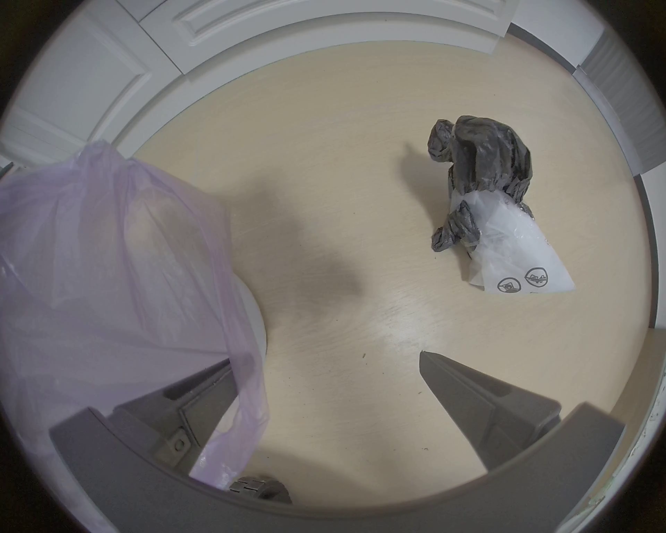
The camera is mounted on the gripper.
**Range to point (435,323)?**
About 18.2 cm

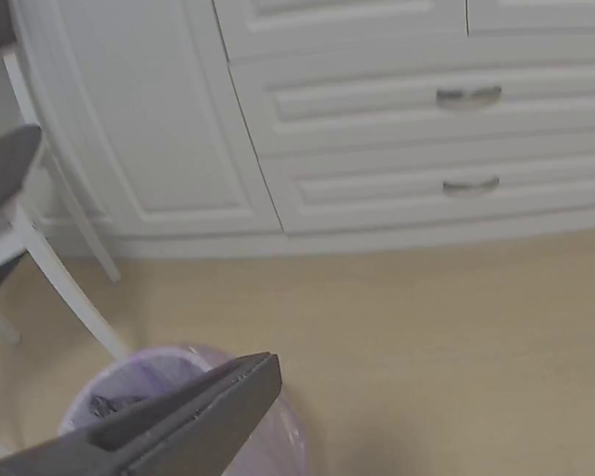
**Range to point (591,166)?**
About 55.6 cm

